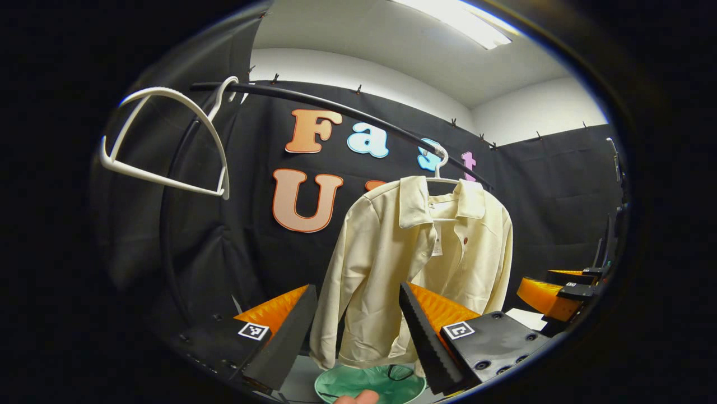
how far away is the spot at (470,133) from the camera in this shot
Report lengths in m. 1.180 m
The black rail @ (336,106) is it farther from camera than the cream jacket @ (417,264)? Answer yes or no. no
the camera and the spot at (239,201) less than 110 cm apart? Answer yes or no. yes
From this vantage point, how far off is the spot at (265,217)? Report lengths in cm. 74.5 cm
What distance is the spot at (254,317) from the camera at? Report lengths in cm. 7.9 cm
